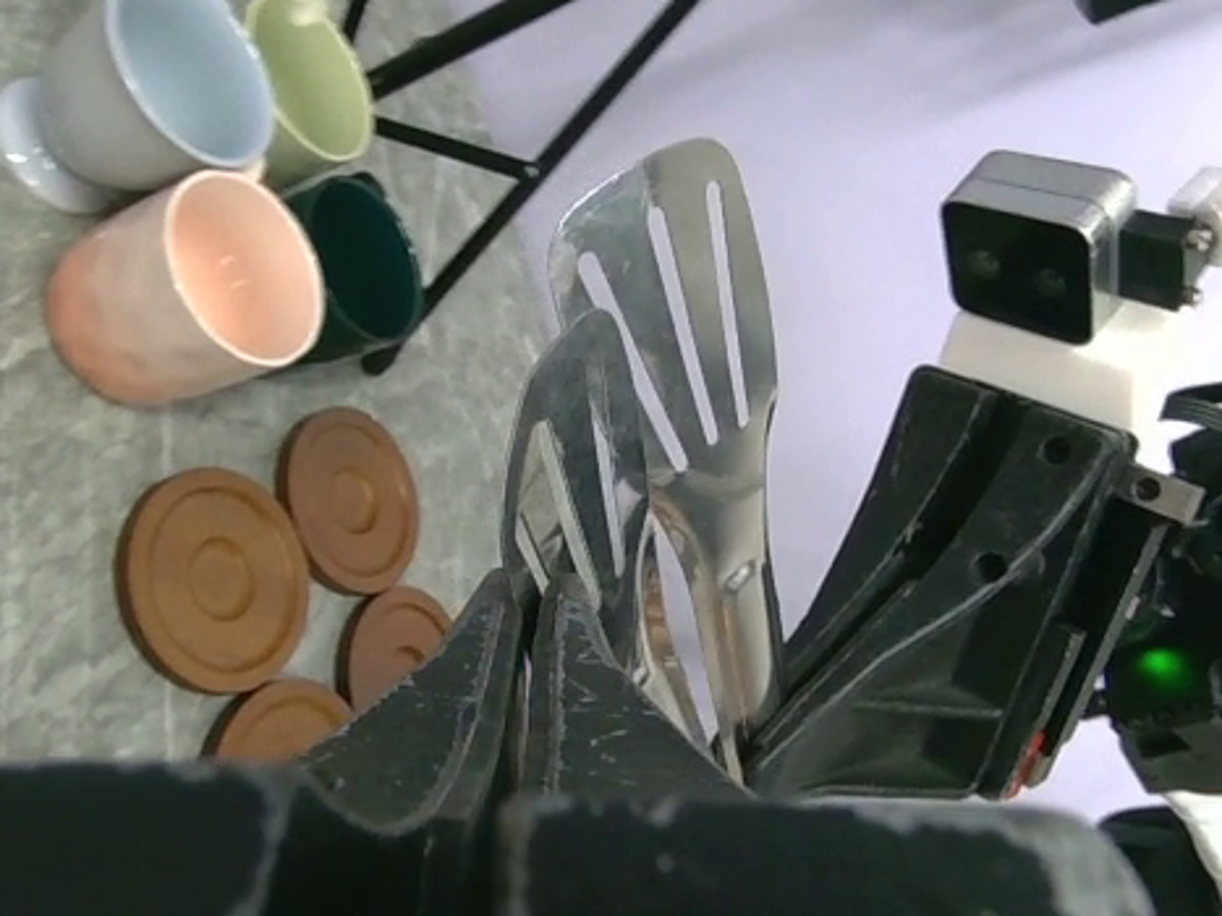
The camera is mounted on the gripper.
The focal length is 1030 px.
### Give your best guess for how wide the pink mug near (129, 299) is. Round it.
About 3 in across.

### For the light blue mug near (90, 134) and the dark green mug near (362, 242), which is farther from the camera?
The dark green mug is the farther one.

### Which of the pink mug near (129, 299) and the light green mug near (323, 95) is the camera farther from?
The light green mug is the more distant one.

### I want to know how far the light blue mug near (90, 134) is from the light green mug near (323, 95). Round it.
6 in

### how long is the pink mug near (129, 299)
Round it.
I'd say 5 in.

